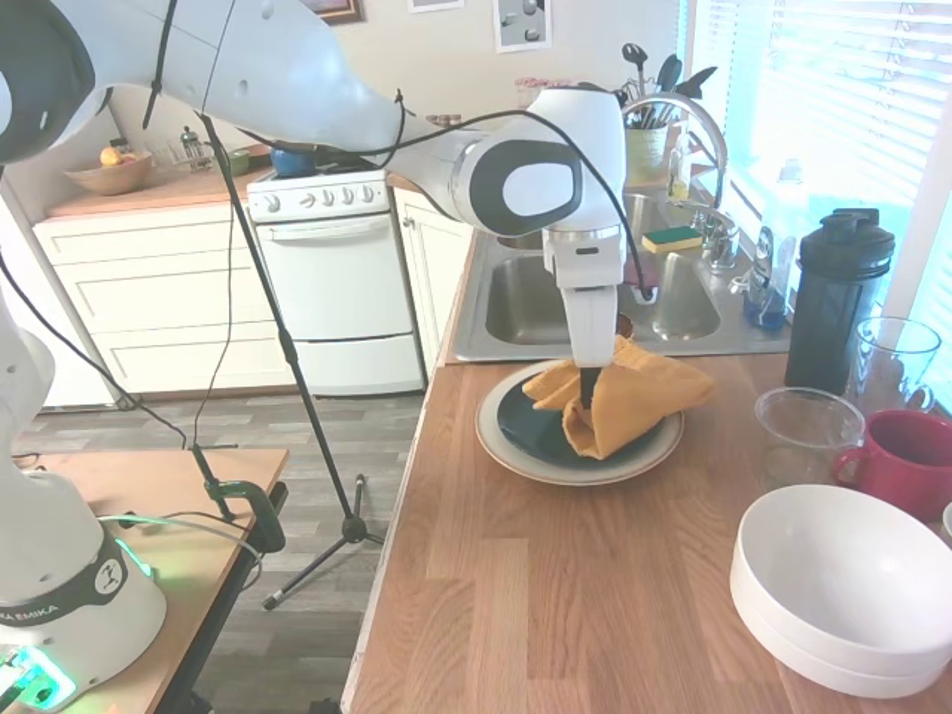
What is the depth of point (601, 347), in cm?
55.9
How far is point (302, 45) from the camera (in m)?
0.417
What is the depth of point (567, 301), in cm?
55.5
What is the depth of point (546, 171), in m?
0.513
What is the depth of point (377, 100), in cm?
55.4
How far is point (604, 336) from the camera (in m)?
0.555
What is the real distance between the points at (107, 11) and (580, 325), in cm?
42.7
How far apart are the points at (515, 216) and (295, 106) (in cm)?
19.9
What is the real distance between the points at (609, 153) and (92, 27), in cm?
40.8
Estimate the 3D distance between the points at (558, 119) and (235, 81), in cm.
27.0
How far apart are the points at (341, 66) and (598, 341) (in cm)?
32.6
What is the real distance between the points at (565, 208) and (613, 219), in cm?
6.4
